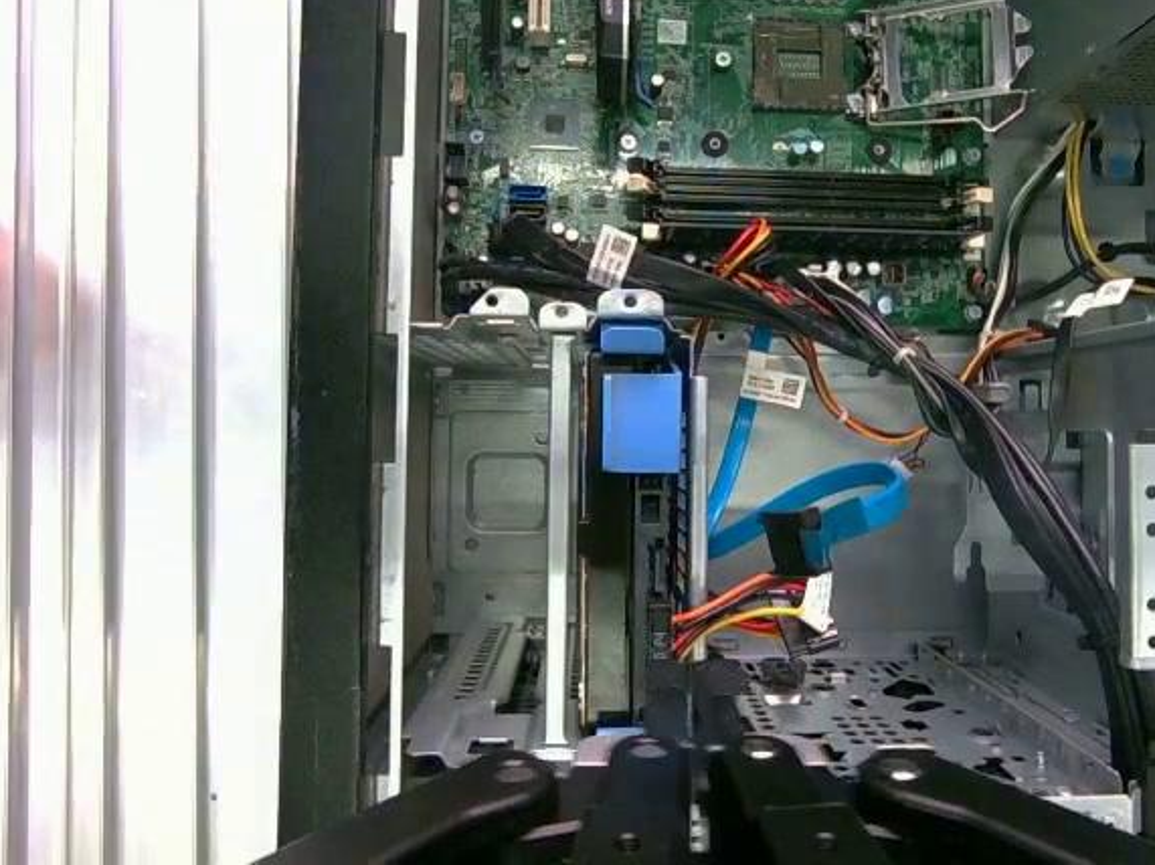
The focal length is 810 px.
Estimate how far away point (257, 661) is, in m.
0.357
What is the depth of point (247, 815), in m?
0.356
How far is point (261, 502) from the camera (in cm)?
35.9
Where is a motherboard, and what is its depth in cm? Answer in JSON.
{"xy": [664, 65], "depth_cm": 36.0}
